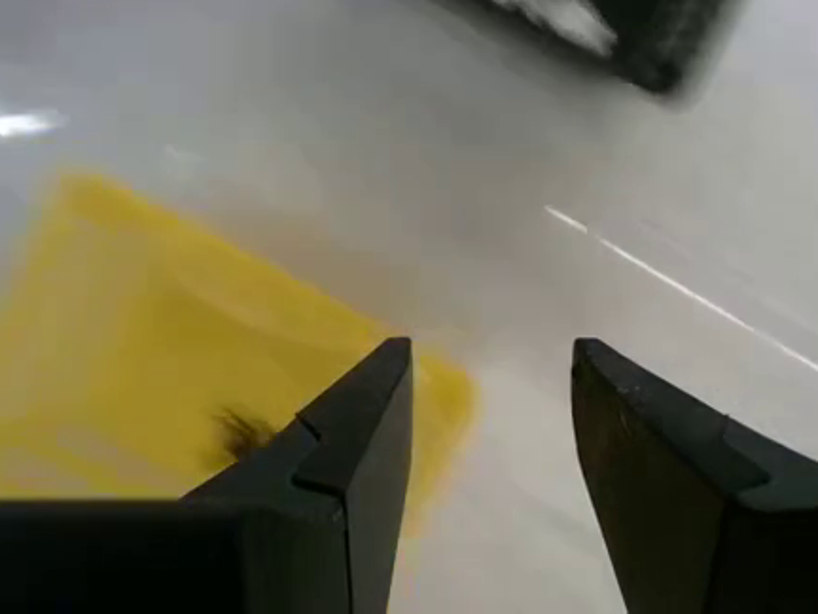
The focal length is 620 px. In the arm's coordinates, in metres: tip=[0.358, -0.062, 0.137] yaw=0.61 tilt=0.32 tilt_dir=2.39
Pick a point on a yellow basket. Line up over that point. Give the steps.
Yellow basket: pixel (158, 340)
Going straight down, the gripper lands at: (497, 300)
Offset right in the picture ≈ -0.138 m
Offset up in the picture ≈ -0.016 m
Picture right, in the arm's axes = (cos(yaw), sin(yaw)) = (cos(0.61), sin(0.61)) = (0.820, 0.573)
Picture up, in the arm's axes = (-sin(yaw), cos(yaw)) = (-0.573, 0.820)
Move = offset right * picture right + offset up * picture up = -0.138 * (0.820, 0.573) + (-0.016) * (-0.573, 0.820) = (-0.104, -0.092) m
New position = tip + move = (0.358, -0.062) + (-0.104, -0.092) = (0.254, -0.154) m
Distance to move = sqrt((-0.104)^2 + (-0.092)^2) = 0.139 m
Lined up to begin with (within 0.02 m)? 0.139 >= 0.02, so no
